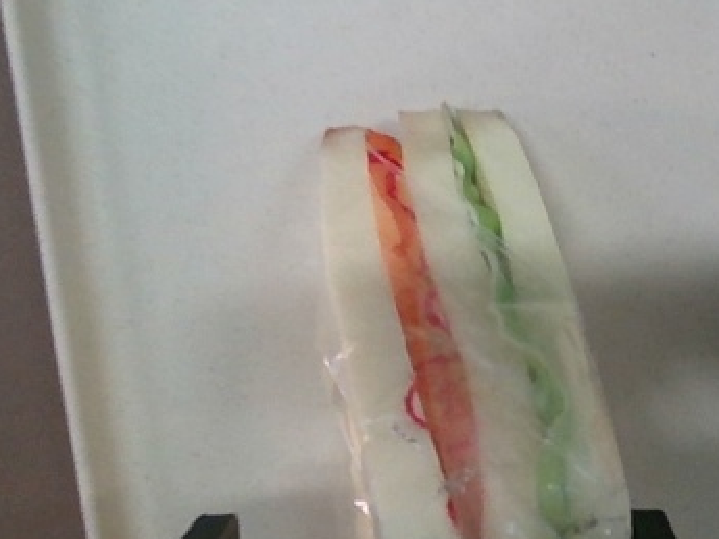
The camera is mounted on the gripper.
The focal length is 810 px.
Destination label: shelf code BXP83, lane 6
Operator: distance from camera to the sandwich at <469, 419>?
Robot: approx. 134 millimetres
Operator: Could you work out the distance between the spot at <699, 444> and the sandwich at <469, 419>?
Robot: approx. 101 millimetres
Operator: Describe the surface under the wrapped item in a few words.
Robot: A plain off-white surface with a raised edge
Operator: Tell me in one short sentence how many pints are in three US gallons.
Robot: There are 24 US pints in three US gallons.
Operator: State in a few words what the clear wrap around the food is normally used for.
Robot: Keeping food fresh and clean
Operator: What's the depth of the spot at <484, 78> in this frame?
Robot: approx. 199 millimetres
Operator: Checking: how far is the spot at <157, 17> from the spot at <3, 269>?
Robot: approx. 78 millimetres
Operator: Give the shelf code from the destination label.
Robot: BXP83
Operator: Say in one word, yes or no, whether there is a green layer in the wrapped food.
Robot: Yes
